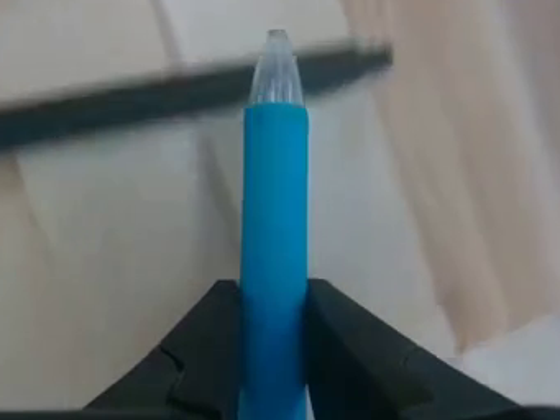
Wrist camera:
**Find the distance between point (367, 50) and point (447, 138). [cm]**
3 cm

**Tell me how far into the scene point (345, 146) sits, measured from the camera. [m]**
0.13 m

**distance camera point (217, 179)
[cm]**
12 cm

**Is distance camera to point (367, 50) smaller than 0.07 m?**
nope

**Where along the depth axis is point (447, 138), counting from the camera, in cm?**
14 cm

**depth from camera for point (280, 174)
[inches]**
4 in

